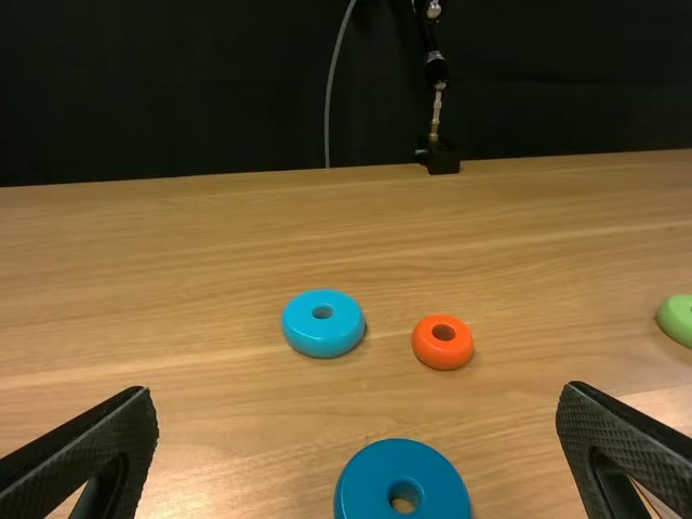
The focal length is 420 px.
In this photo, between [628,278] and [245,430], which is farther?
[628,278]

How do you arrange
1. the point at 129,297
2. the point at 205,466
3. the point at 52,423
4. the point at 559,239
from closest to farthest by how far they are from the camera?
the point at 205,466, the point at 52,423, the point at 129,297, the point at 559,239

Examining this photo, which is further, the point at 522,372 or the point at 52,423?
the point at 522,372

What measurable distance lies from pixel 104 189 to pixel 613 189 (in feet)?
2.21

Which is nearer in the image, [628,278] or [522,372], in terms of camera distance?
[522,372]

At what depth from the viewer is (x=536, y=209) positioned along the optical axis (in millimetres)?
513

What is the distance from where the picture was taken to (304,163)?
0.70m

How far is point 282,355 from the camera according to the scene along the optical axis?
303 mm

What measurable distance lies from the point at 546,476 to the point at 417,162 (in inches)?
19.23

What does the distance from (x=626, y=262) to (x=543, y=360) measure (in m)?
0.19

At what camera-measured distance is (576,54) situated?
70.7 centimetres

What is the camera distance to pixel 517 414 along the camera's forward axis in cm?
26.4

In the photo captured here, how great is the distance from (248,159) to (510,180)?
0.40 metres

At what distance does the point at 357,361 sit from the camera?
299mm

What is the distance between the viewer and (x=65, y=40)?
0.54 meters

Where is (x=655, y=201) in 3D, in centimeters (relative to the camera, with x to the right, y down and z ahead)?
(39.5, -7.2, 54.0)

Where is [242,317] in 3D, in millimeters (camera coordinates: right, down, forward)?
(-85, 48, 337)

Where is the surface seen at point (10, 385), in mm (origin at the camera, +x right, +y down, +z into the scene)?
(-223, 84, 275)

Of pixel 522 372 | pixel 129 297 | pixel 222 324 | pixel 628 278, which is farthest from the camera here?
pixel 628 278

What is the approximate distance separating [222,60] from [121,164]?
0.22 meters

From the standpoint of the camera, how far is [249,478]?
226mm

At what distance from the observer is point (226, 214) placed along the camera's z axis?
1.588 ft

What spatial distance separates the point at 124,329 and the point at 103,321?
2.2 centimetres
